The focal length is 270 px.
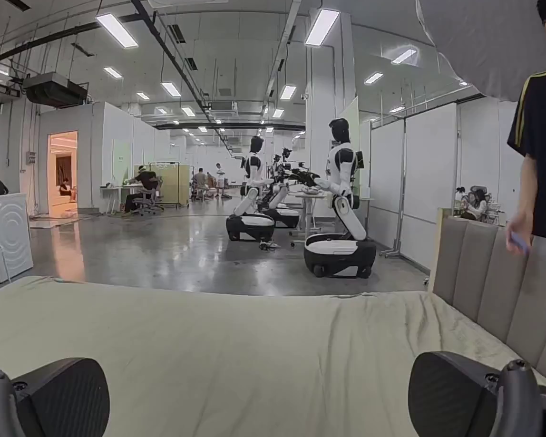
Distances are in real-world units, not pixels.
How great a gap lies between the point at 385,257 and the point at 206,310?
300.3 cm

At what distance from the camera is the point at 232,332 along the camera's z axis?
746 millimetres

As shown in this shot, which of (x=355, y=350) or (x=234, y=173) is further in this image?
(x=234, y=173)

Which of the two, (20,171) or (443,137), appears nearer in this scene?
(443,137)

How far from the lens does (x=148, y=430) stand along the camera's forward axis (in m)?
0.354

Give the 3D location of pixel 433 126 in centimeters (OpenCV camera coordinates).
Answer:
(173.4, -99.6, 250.7)

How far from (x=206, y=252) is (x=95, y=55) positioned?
24.974ft

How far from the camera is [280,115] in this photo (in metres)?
7.965

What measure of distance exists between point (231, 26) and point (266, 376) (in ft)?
24.572

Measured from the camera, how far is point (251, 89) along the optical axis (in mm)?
8103

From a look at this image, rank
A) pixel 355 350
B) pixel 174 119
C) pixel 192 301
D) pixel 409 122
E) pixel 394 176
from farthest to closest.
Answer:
1. pixel 174 119
2. pixel 394 176
3. pixel 409 122
4. pixel 192 301
5. pixel 355 350

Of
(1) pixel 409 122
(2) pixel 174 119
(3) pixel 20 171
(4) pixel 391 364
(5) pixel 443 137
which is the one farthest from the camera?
(2) pixel 174 119

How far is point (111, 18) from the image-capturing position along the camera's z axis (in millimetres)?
2770

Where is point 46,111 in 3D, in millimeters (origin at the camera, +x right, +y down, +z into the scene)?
(-6345, -3182, 5517)

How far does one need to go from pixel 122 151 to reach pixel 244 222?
536.0 cm

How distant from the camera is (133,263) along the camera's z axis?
9.369ft

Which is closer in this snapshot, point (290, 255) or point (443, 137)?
point (443, 137)

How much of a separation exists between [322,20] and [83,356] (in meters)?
4.552

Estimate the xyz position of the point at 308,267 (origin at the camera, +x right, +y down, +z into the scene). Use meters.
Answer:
(0.368, 0.500, 2.709)

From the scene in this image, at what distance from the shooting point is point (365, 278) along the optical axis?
2568mm

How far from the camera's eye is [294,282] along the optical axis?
2478 millimetres

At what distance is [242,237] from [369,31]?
6273 millimetres

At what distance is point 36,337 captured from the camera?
21.17 inches
